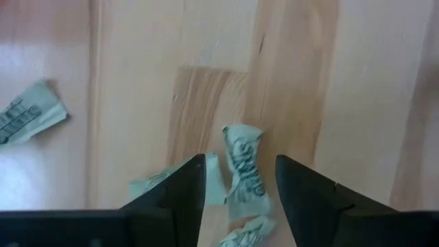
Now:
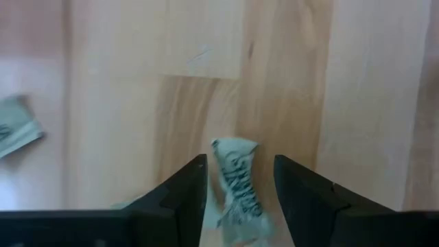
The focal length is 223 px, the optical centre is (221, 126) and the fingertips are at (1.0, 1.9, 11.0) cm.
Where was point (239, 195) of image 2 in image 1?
[245, 176]
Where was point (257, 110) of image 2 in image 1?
[264, 101]
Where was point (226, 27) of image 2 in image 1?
[238, 24]
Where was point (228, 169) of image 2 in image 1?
[236, 153]
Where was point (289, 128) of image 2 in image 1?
[293, 119]
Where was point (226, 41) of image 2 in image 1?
[238, 37]
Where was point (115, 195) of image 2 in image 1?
[132, 173]
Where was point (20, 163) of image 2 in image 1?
[48, 141]
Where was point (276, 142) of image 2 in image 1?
[280, 130]
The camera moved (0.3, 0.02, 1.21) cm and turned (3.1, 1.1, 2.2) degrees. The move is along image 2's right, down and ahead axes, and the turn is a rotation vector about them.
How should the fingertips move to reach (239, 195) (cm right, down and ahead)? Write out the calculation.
In image 1: (245, 176)
Lens distortion: small
With the camera's turn undone = (245, 176) rotated by (-3.1, -1.1, -2.2) degrees = (243, 188)
Parallax in y = 188 - 195 = -7 px, too small to triangulate
Depth ~ 11.5 cm
Right of the camera = (x - centre x) * depth / focal length = (239 - 221) * 11.5 / 223 = 0.9 cm
Down from the camera = (y - centre y) * depth / focal length = (195 - 126) * 11.5 / 223 = 3.6 cm
Offset = (right, down, depth) - fingertips = (0.9, 3.6, 11.5) - (1.0, 1.9, 11.0) = (-0.1, 1.7, 0.5) cm
Between the fingers? maybe
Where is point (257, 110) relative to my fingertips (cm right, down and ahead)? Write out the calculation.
In image 1: (264, 101)
Lens distortion: small
With the camera's turn undone = (264, 101) rotated by (-3.1, -1.1, -2.2) degrees = (259, 112)
Parallax in x = 259 - 257 = 2 px, too small to triangulate
Depth ~ 11.6 cm
Right of the camera = (x - centre x) * depth / focal length = (257 - 221) * 11.6 / 223 = 1.9 cm
Down from the camera = (y - centre y) * depth / focal length = (110 - 126) * 11.6 / 223 = -0.8 cm
Offset = (right, down, depth) - fingertips = (1.9, -0.8, 11.6) - (1.0, 1.9, 11.0) = (0.9, -2.7, 0.6) cm
Between the fingers? no
